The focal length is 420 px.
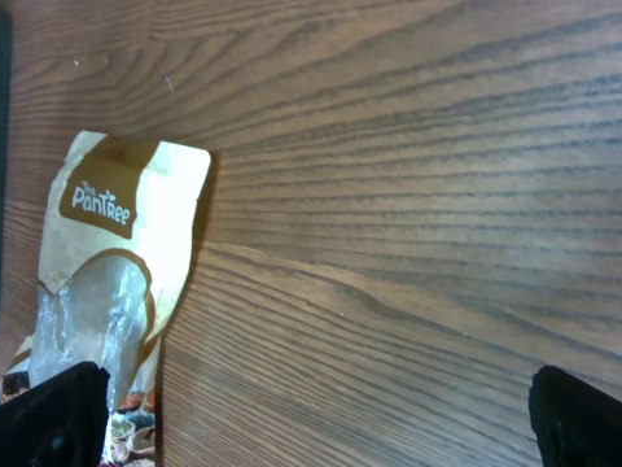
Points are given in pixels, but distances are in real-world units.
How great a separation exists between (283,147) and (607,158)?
143mm

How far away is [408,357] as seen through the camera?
0.593ft

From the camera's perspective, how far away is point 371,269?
19.1 centimetres

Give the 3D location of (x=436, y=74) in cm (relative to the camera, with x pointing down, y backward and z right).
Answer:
(-6.7, -17.3, 5.3)

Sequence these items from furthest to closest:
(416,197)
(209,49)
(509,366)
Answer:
(209,49), (416,197), (509,366)

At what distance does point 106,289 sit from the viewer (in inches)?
10.62

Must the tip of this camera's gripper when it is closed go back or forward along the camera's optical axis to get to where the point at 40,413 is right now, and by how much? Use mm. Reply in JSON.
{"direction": "back", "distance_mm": 20}

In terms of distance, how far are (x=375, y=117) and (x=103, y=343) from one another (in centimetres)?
21.4

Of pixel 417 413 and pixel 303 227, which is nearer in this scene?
pixel 417 413

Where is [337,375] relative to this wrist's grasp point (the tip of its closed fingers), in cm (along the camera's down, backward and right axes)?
(3.4, -10.7, 0.9)

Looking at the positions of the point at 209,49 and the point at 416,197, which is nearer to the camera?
the point at 416,197

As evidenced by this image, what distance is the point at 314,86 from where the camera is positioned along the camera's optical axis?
20.8 centimetres

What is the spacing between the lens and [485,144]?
162 millimetres

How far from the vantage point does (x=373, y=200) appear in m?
0.190

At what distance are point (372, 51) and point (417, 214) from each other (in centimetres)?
7.8

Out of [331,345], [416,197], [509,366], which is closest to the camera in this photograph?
[509,366]

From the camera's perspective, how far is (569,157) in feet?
0.476

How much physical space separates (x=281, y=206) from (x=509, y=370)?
129 millimetres

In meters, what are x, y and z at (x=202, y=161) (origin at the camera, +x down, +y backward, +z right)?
(-0.041, -0.240, -0.061)

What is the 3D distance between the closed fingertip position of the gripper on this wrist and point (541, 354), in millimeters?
99

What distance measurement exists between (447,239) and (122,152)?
0.213 m

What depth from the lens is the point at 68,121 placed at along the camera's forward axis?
0.346 m

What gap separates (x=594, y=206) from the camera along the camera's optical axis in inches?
5.55

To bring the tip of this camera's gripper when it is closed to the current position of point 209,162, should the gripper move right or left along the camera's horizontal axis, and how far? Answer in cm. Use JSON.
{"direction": "left", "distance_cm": 6.1}

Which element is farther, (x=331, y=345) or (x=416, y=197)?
(x=331, y=345)

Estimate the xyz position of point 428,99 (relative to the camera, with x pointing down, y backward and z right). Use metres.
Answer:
(-0.057, -0.175, 0.050)

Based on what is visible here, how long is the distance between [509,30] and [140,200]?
211 mm
